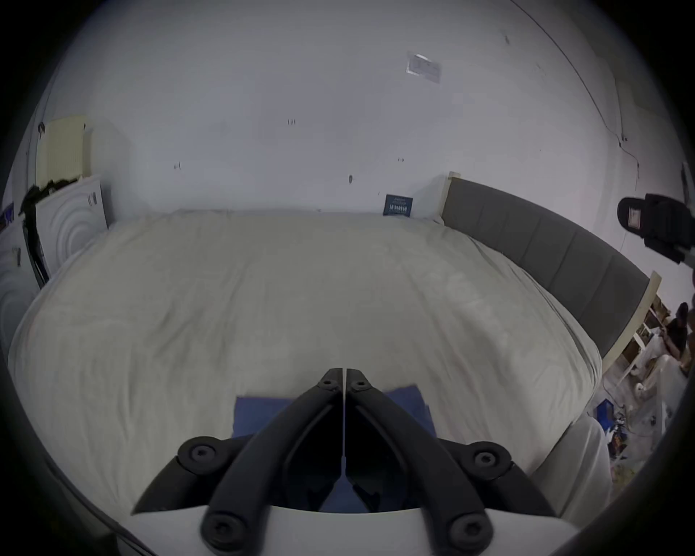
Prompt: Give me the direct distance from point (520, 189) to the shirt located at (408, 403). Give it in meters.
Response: 1.905 metres

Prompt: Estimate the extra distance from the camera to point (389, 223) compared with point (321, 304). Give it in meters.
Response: 0.537 metres

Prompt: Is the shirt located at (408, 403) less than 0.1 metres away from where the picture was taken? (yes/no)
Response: No

